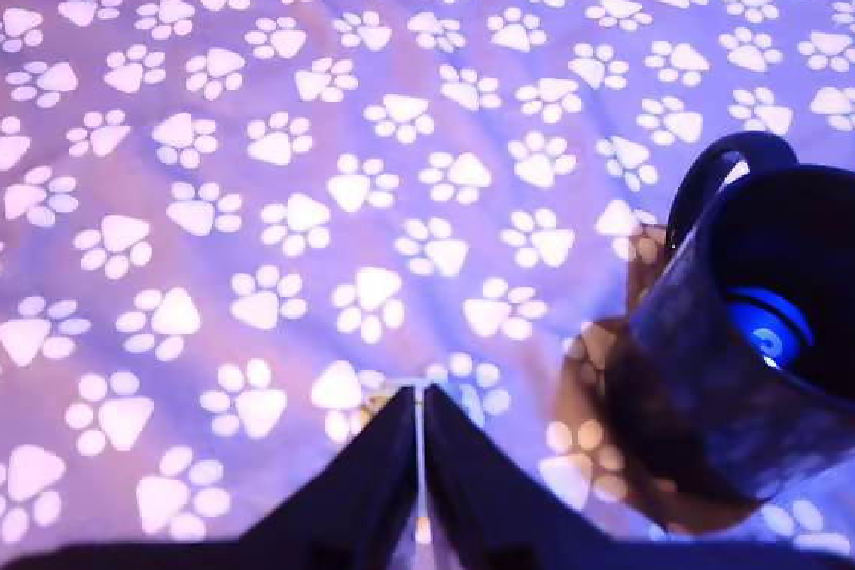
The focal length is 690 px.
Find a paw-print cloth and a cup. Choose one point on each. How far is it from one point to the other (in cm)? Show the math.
Paw-print cloth: pixel (258, 153), depth ≈ 32.9 cm
Cup: pixel (736, 386), depth ≈ 19.3 cm
Offset across the image ≈ 18.1 cm
Depth offset = 32.9 - 19.3 = 13.6 cm
Straight-line distance = sqrt(offset across the image^2 + depth offset^2) = sqrt(18.1^2 + 13.6^2) = 22.6 cm
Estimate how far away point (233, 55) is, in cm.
36.1
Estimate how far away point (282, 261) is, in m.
0.30
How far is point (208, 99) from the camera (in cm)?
34.4
